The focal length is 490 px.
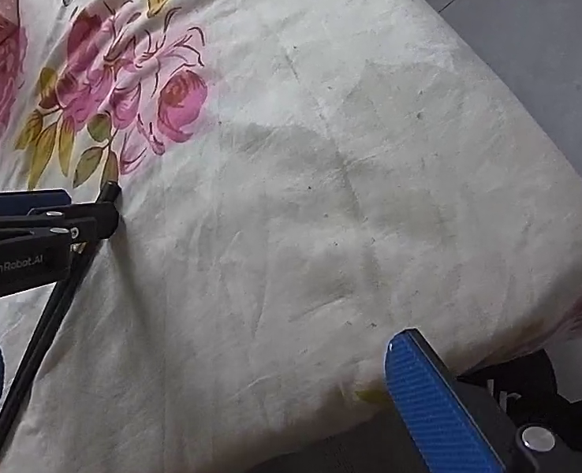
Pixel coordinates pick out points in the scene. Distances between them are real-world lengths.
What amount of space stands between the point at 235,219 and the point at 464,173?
9.7 cm

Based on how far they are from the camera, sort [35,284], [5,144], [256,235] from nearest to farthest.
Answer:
[35,284] → [256,235] → [5,144]

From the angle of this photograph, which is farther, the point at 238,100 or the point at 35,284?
the point at 238,100

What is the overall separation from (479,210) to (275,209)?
0.083 m

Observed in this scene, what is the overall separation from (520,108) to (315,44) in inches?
3.77

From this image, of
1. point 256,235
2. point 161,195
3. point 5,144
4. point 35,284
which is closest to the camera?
point 35,284

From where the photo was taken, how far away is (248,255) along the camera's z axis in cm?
20.2

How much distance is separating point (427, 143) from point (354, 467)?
418mm

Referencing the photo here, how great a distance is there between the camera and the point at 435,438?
3.66 inches

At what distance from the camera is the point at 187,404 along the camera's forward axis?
19.8 centimetres

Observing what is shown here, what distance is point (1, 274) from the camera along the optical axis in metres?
0.138

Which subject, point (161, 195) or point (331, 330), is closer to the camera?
point (331, 330)

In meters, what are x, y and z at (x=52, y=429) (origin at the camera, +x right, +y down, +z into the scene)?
(-0.124, 0.107, 0.225)

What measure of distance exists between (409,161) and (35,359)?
0.714 ft

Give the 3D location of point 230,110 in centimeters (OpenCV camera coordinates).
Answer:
(-2.7, -5.9, 22.1)

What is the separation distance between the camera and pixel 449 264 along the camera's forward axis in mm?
169

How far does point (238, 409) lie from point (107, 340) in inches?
3.13

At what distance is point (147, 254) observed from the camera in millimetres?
224

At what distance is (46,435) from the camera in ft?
0.739

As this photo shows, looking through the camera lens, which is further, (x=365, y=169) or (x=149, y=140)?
(x=149, y=140)

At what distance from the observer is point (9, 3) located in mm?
330

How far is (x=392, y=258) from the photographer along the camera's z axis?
0.581 feet

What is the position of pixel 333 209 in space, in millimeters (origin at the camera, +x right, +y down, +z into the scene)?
(17, -10, 190)
